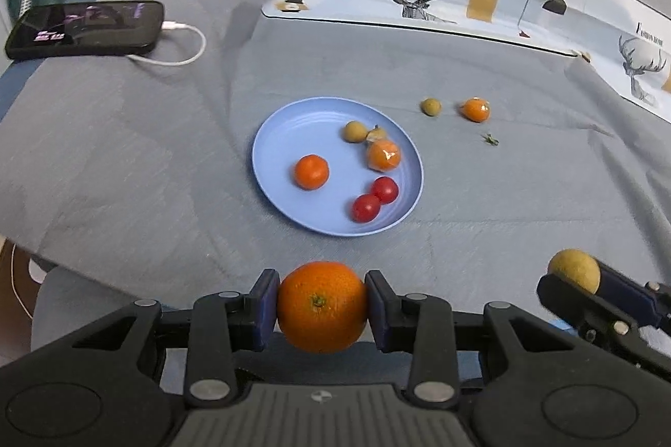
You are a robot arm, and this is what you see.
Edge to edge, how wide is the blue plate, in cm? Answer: 19.7
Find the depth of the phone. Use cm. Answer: 28.9
